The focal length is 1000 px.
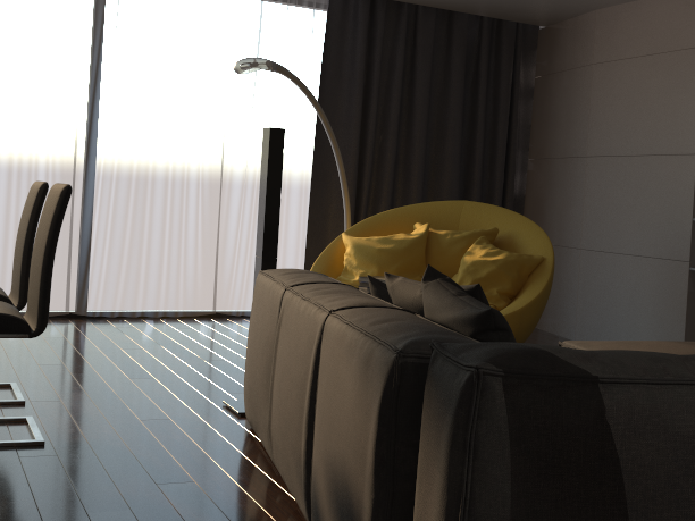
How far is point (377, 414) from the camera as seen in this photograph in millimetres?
2201

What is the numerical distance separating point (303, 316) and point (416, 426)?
998mm

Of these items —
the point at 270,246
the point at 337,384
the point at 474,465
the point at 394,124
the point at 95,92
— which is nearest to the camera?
the point at 474,465

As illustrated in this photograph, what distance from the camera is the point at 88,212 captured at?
23.2 feet

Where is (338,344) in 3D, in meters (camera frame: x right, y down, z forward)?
(-0.02, 0.22, 2.63)

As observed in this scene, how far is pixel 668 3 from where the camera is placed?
6.65m

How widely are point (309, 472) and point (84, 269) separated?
4575 mm

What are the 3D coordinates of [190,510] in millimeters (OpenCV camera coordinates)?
(-480, 759, 3102)

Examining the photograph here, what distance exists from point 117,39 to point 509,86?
3.19 meters

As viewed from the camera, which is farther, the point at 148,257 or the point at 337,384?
the point at 148,257

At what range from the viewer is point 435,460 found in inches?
78.3

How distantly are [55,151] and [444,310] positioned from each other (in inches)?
195

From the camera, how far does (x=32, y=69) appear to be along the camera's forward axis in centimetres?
679

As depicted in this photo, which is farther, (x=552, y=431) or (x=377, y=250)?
(x=377, y=250)

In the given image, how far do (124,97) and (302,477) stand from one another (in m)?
4.83

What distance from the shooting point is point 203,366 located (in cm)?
556

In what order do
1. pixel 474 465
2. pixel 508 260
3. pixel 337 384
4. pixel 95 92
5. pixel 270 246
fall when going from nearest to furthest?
pixel 474 465 → pixel 337 384 → pixel 270 246 → pixel 508 260 → pixel 95 92

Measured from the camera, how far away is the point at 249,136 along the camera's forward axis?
297 inches

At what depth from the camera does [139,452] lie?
3.72 m

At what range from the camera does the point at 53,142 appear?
693cm

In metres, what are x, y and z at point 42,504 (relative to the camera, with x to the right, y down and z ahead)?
(-0.92, 0.73, 3.07)

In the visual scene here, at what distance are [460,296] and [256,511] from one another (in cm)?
100

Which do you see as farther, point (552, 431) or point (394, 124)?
point (394, 124)
